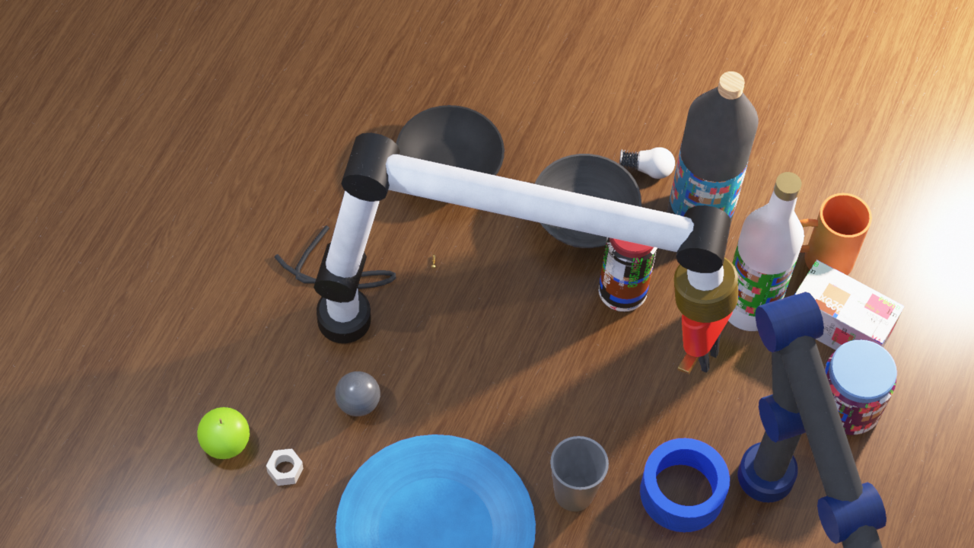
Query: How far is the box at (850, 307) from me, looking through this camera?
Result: ~7.7 ft
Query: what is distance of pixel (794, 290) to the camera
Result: ~8.0 ft
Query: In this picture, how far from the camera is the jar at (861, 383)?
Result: ~7.4 ft
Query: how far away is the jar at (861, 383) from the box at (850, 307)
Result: ~0.4 ft
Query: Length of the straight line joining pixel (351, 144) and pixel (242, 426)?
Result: ~1.5 ft
